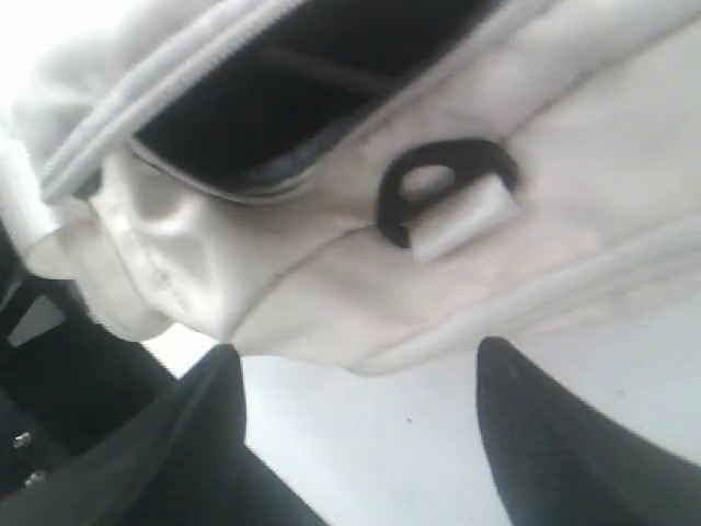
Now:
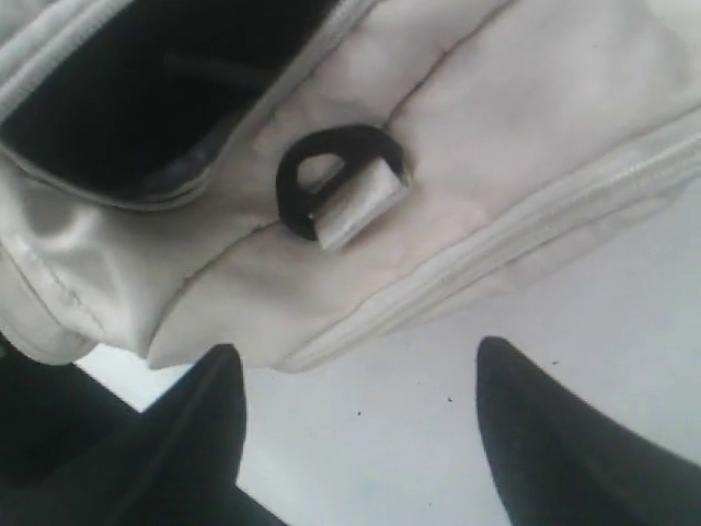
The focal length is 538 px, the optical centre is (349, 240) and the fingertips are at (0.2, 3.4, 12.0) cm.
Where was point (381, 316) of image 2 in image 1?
[469, 330]
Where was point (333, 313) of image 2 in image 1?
[417, 323]
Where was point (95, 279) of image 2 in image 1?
[190, 266]
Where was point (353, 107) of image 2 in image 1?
[475, 121]
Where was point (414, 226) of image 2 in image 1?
[517, 245]
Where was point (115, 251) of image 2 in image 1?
[214, 240]
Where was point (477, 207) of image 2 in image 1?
[589, 234]
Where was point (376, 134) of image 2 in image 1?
[493, 150]
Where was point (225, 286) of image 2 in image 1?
[313, 284]
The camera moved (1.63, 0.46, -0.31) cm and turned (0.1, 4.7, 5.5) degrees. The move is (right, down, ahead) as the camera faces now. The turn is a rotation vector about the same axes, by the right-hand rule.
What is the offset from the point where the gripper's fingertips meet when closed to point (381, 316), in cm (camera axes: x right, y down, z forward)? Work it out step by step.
Same point in image 1: (469, 330)
Lens distortion: small
Without the rotation = (469, 330) rotated by (-0.1, -4.7, -5.5) degrees = (431, 320)
Disparity in x = 431 - 381 = 50 px
Pixels from centre = 431 - 349 = 82 px
Depth = (focal length × move right - pixels from centre × move ahead) / disparity = (538 × 1.63 - 82 × (-0.31)) / 50 = (876.94 - (-25.42)) / 50 = 902.36 / 50 = 18.0 cm
Right of the camera = (x - centre x) × depth / focal length = (381 - 349) × 18.0 / 538 = 1.1 cm
Down from the camera = (y - centre y) × depth / focal length = (316 - 240) × 18.0 / 538 = 2.5 cm
Offset = (right, down, depth) - fingertips = (1.1, 2.5, 18.0) - (0.2, 3.4, 12.0) = (0.9, -0.9, 6.0) cm
If I closed now, would that point be between the fingertips? no
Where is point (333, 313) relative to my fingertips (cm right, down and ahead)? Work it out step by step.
Same point in image 1: (417, 323)
Lens distortion: small
Without the rotation = (417, 323) rotated by (-0.1, -4.7, -5.5) degrees = (380, 319)
Disparity in x = 380 - 333 = 47 px
Pixels from centre = 380 - 349 = 31 px
Depth = (focal length × move right - pixels from centre × move ahead) / disparity = (538 × 1.63 - 31 × (-0.31)) / 47 = (876.94 - (-9.61)) / 47 = 886.55 / 47 = 18.9 cm
Right of the camera = (x - centre x) × depth / focal length = (333 - 349) × 18.9 / 538 = -0.6 cm
Down from the camera = (y - centre y) × depth / focal length = (313 - 240) × 18.9 / 538 = 2.6 cm
Offset = (right, down, depth) - fingertips = (-0.6, 2.6, 18.9) - (0.2, 3.4, 12.0) = (-0.8, -0.8, 6.9) cm
If I closed now, would that point be between the fingertips? no
